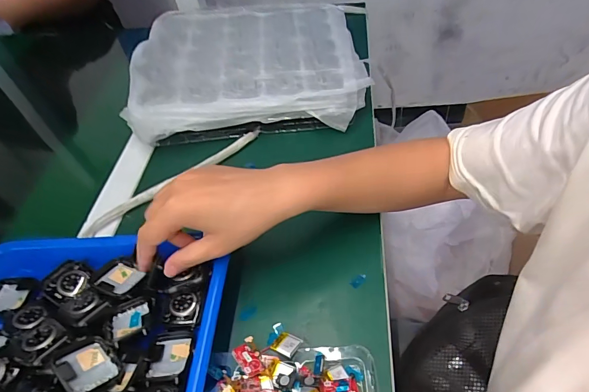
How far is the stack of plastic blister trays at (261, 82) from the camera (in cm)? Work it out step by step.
Edges: (128, 85), (366, 67)
Actual size ≈ 32.8 cm
Apparent size = sqrt((366 - 128)^2 + (85 - 67)^2) = 239 px
Focal length ≈ 370 px
Depth = focal length * actual size / apparent size = 370 * 32.8 / 239 = 50.8 cm
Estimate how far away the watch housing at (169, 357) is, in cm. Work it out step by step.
Edges: (147, 377), (191, 338)
Actual size ≈ 4.7 cm
Apparent size = sqrt((191 - 147)^2 + (377 - 338)^2) = 59 px
Depth = focal length * actual size / apparent size = 370 * 4.7 / 59 = 29.5 cm
